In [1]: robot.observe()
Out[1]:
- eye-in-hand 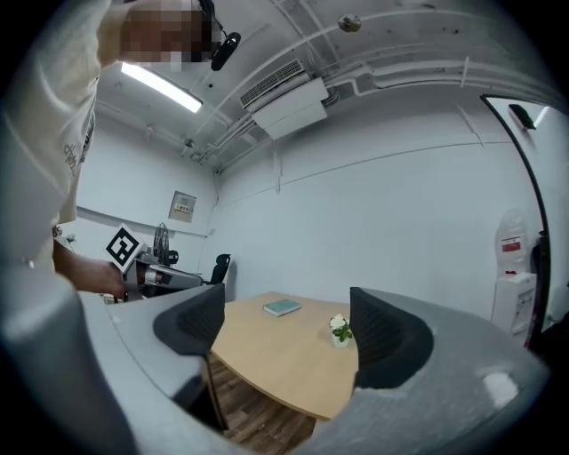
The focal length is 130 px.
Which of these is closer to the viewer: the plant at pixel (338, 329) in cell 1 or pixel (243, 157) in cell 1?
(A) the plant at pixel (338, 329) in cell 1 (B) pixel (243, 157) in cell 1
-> A
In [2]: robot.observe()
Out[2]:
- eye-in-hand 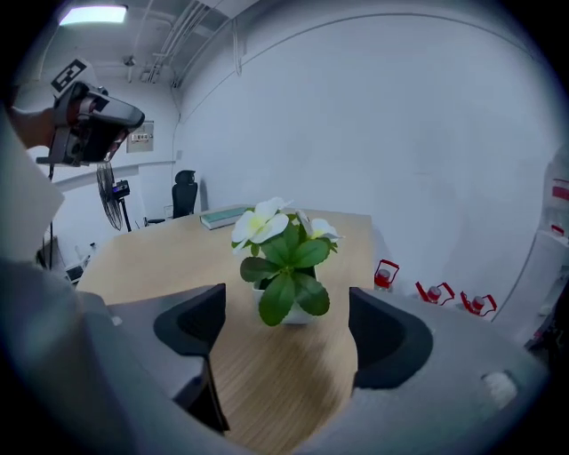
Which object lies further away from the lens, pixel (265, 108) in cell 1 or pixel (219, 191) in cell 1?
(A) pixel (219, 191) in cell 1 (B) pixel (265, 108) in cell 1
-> A
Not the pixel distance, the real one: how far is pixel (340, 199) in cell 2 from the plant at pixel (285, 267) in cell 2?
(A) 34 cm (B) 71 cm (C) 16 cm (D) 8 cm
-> B
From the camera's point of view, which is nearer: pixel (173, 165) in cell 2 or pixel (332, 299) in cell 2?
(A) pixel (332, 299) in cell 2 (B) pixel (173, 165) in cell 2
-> A
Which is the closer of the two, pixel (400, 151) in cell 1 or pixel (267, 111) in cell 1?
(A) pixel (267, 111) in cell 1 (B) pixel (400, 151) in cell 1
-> B
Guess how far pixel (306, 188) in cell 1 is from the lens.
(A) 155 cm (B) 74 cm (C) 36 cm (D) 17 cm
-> A
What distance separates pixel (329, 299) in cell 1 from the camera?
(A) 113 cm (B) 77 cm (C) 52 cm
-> A
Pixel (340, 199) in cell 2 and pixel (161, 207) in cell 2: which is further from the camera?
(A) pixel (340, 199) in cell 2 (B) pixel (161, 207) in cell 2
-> B
